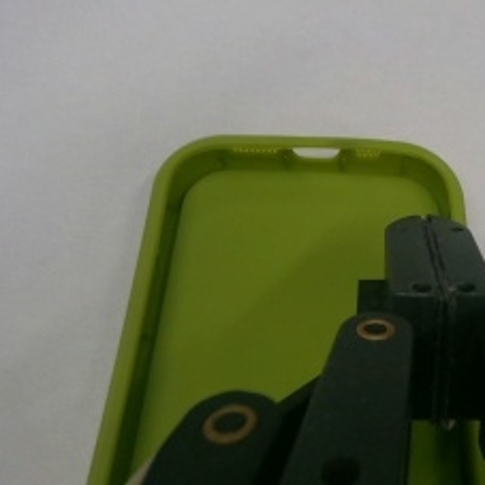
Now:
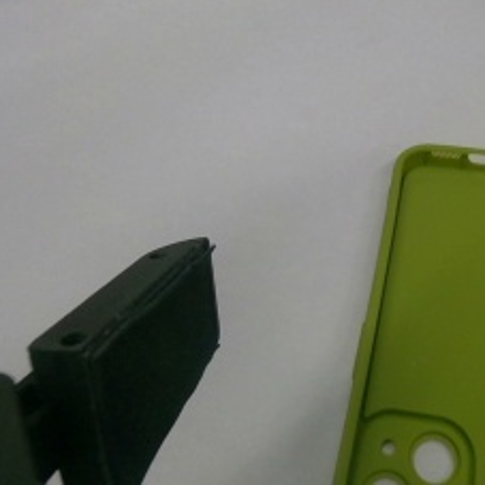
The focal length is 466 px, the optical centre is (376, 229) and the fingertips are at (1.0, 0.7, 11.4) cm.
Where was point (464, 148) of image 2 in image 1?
[283, 138]
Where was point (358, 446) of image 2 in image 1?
out of view
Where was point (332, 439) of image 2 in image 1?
out of view
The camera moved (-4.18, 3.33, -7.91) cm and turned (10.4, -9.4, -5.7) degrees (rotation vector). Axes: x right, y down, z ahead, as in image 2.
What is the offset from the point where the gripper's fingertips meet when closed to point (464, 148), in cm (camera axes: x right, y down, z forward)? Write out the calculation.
Same point in image 1: (283, 138)
Lens distortion: small
With the camera's turn undone = (283, 138) rotated by (-10.4, 9.4, 5.7) degrees = (367, 220)
Shift in x = 367 - 464 = -97 px
Pixels from centre = 367 - 376 = -9 px
Depth = (focal length * move right - pixels from centre * move ahead) / shift = (466 * (-4.18) - (-9) * (-7.91)) / (-97) = (-1947.88 - 71.19) / (-97) = -2019.07 / (-97) = 20.8 cm
Right of the camera = (x - centre x) * depth / focal length = (464 - 376) * 20.8 / 466 = 3.9 cm
Down from the camera = (y - centre y) * depth / focal length = (148 - 229) * 20.8 / 466 = -3.6 cm
From the fingertips = (right, down, depth) - fingertips = (3.9, -3.6, 20.8) - (1.0, 0.7, 11.4) = (2.9, -4.3, 9.4) cm
Is that point where the fingertips would close? no
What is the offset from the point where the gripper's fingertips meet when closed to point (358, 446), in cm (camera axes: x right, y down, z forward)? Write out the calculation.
Same point in image 1: out of view, so can't triangulate
Depth: about 14.4 cm
Right of the camera = (x - centre x) * depth / focal length = (358 - 376) * 14.4 / 466 = -0.6 cm
Down from the camera = (y - centre y) * depth / focal length = (446 - 229) * 14.4 / 466 = 6.7 cm
From the fingertips = (right, down, depth) - fingertips = (-0.6, 6.7, 14.4) - (1.0, 0.7, 11.4) = (-1.6, 6.0, 3.0) cm
Is that point where the fingertips would close? no
